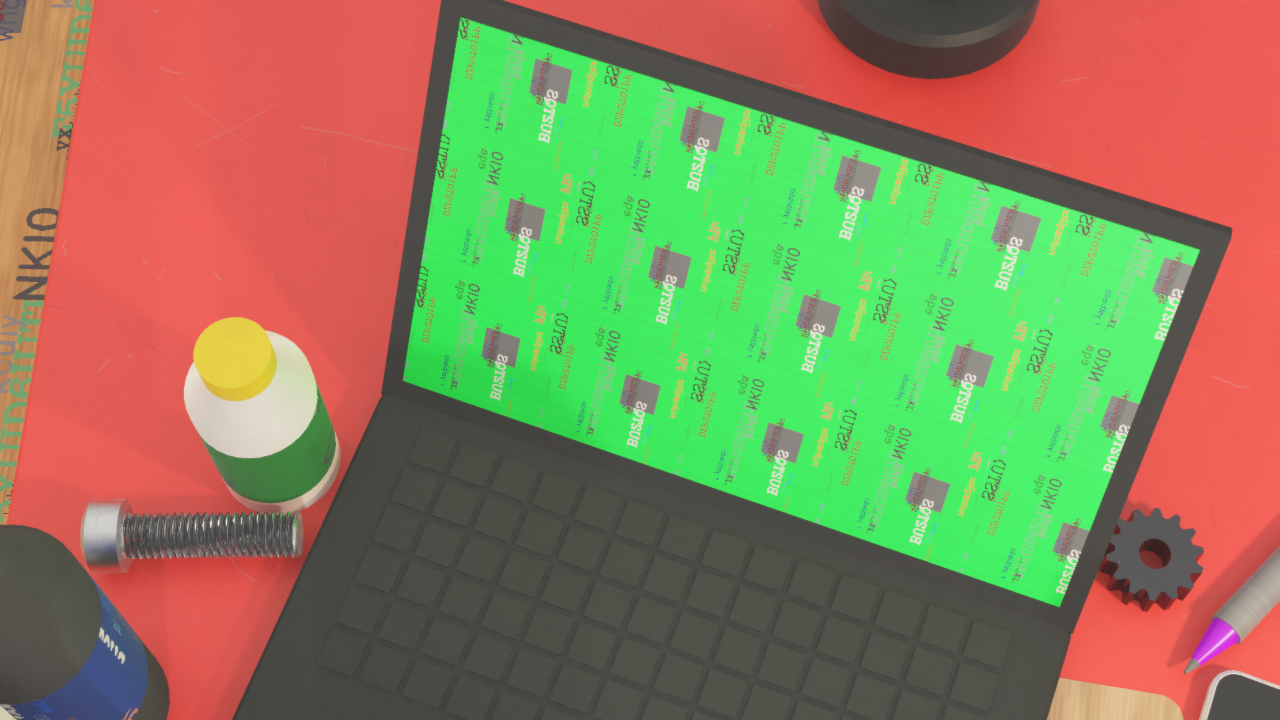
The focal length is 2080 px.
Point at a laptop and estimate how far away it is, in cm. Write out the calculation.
Position in the image: (728, 406)
Endpoints: (385, 364), (1096, 572)
Apparent size = √((1096 - 385)² + (572 - 364)²) = 741 px
Actual size ≈ 31.0 cm
Distance = focal length × actual size / apparent size = 2080 × 31.0 / 741 = 87.0 cm
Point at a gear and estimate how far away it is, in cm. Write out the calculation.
Position in the image: (1159, 543)
Endpoints: (1109, 542), (1197, 578)
Apparent size = √((1197 - 1109)² + (578 - 542)²) = 95 px
Actual size ≈ 3.9 cm
Distance = focal length × actual size / apparent size = 2080 × 3.9 / 95 = 85.4 cm
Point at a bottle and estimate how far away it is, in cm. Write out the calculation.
Position in the image: (261, 417)
Endpoints: (202, 440), (319, 390)
Apparent size = √((319 - 202)² + (440 - 390)²) = 127 px
Actual size ≈ 5.0 cm
Distance = focal length × actual size / apparent size = 2080 × 5.0 / 127 = 81.9 cm
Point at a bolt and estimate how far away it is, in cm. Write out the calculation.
Position in the image: (181, 535)
Endpoints: (80, 536), (302, 536)
Apparent size = 302 - 80 = 222 px
Actual size ≈ 9.1 cm
Distance = focal length × actual size / apparent size = 2080 × 9.1 / 222 = 85.3 cm
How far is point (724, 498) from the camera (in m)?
0.875
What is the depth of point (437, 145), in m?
0.834
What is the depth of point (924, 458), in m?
0.836
